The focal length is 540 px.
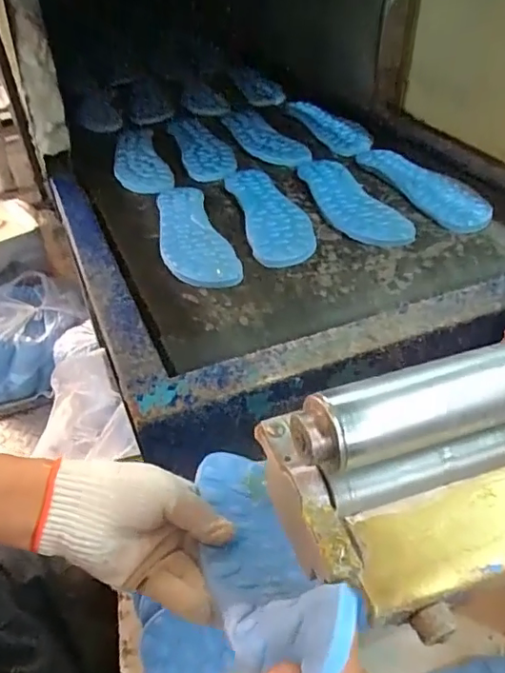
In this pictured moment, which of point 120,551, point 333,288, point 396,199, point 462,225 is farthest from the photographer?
point 396,199

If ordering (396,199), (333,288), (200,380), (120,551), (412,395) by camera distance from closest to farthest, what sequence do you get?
(412,395)
(120,551)
(200,380)
(333,288)
(396,199)

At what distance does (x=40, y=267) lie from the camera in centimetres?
155.0

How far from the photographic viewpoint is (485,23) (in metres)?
0.832

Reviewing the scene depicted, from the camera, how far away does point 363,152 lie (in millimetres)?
855

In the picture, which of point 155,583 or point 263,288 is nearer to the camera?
point 155,583

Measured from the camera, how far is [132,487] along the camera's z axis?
33.4cm

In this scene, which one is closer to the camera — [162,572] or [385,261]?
[162,572]

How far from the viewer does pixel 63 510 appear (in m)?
0.326

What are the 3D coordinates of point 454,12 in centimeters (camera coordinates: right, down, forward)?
(30.1, -48.3, 84.8)

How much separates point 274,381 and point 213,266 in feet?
0.631

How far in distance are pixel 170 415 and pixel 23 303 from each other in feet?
3.708

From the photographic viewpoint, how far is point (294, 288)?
594 mm

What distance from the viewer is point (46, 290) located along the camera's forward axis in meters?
1.461

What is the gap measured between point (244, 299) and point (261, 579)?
308 millimetres

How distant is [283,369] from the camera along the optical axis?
19.17 inches

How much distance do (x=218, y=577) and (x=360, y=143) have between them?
728mm

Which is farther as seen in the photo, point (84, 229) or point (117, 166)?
point (117, 166)

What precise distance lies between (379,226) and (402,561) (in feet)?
1.634

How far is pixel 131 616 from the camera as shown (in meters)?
0.425

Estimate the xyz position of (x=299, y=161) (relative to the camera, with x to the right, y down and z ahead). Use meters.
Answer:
(0.069, -0.262, 0.827)

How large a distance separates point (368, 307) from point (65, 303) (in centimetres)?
108.7

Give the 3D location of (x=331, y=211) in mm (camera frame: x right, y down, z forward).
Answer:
(101, -162, 715)
